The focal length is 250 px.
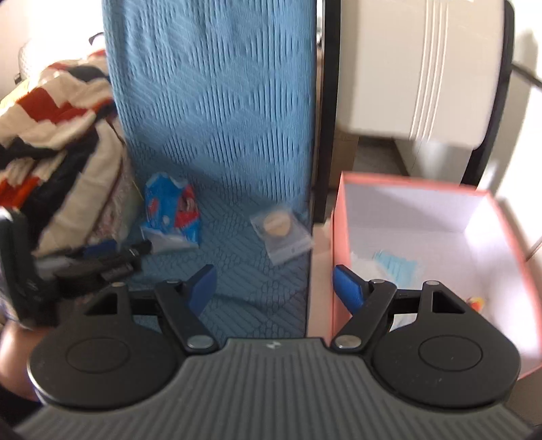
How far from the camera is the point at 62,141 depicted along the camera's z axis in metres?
0.357

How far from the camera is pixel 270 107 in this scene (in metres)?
0.359

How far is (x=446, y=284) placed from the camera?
1.134ft

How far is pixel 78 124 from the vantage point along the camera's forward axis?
382 mm

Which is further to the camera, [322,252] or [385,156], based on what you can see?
[385,156]

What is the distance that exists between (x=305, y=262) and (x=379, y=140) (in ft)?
3.745

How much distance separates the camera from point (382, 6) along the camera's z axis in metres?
0.237

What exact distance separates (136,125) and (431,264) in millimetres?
591

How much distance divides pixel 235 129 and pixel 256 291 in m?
0.259

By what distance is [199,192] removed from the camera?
0.489 m

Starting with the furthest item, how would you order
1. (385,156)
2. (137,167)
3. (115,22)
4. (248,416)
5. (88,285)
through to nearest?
1. (385,156)
2. (137,167)
3. (115,22)
4. (88,285)
5. (248,416)

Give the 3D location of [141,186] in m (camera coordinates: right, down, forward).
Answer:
(-0.280, -0.042, 0.479)

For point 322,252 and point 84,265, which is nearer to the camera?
point 84,265

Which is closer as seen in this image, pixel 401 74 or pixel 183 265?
pixel 401 74

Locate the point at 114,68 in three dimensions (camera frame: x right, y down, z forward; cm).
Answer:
(-27.6, -24.0, 32.1)

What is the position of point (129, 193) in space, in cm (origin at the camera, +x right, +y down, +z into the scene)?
(-29.1, -2.7, 44.6)

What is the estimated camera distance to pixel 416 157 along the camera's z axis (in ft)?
3.213

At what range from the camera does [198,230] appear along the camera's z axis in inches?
17.99

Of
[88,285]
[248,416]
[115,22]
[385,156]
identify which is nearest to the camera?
[248,416]

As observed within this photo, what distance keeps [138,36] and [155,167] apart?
258 mm

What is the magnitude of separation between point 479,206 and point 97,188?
711 millimetres

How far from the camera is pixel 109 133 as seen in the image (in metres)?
0.410

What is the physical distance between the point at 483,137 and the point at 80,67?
3.478ft
